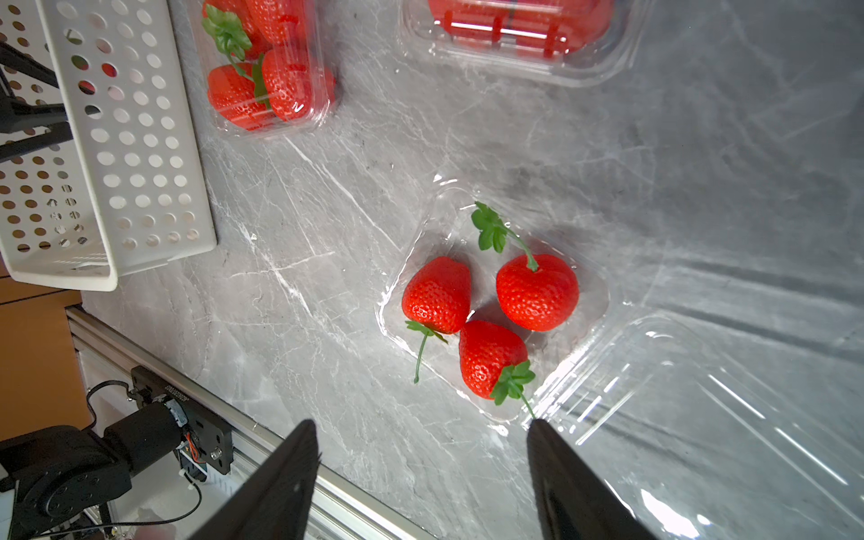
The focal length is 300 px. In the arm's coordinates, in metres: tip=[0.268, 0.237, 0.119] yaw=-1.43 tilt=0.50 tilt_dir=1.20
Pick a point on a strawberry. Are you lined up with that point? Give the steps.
Strawberry: at (436, 299)
Going straight down, the gripper lands at: (490, 327)
Gap right in the picture ≈ -0.028 m
Gap up in the picture ≈ 0.015 m
Picture right, in the arm's axes = (cos(yaw), sin(yaw)) = (cos(-1.43), sin(-1.43)) = (0.140, -0.990)
Picture up, in the arm's axes = (-sin(yaw), cos(yaw)) = (0.990, 0.140)
Move = gap right × picture right + gap up × picture up = -0.028 × (0.140, -0.990) + 0.015 × (0.990, 0.140) = (0.011, 0.030) m
New position = tip + move = (0.268, 0.237) + (0.011, 0.030) = (0.279, 0.267) m
Distance to move = √(0.011² + 0.030²) = 0.032 m
Lined up (within 0.02 m)? 0.032 ≥ 0.02, so no
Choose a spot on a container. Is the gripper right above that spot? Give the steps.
Container: at (562, 42)
Going straight down, the gripper lands at: (490, 327)
Gap right in the picture ≈ 0.026 m
Gap up in the picture ≈ 0.124 m
Picture right, in the arm's axes = (cos(yaw), sin(yaw)) = (cos(-1.43), sin(-1.43)) = (0.140, -0.990)
Picture up, in the arm's axes = (-sin(yaw), cos(yaw)) = (0.990, 0.140)
Move = gap right × picture right + gap up × picture up = 0.026 × (0.140, -0.990) + 0.124 × (0.990, 0.140) = (0.126, -0.008) m
New position = tip + move = (0.268, 0.237) + (0.126, -0.008) = (0.394, 0.229) m
Distance to move = √(0.126² + (-0.008)²) = 0.126 m
Lined up (within 0.02 m)? 0.126 ≥ 0.02, so no
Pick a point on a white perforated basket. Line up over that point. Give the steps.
White perforated basket: at (106, 209)
Going straight down, the gripper lands at: (490, 327)
Gap right in the picture ≈ -0.267 m
Gap up in the picture ≈ 0.057 m
Picture right, in the arm's axes = (cos(yaw), sin(yaw)) = (cos(-1.43), sin(-1.43)) = (0.140, -0.990)
Picture up, in the arm's axes = (-sin(yaw), cos(yaw)) = (0.990, 0.140)
Move = gap right × picture right + gap up × picture up = -0.267 × (0.140, -0.990) + 0.057 × (0.990, 0.140) = (0.019, 0.272) m
New position = tip + move = (0.268, 0.237) + (0.019, 0.272) = (0.287, 0.509) m
Distance to move = √(0.019² + 0.272²) = 0.273 m
Lined up already (within 0.02 m)? 0.273 ≥ 0.02, so no
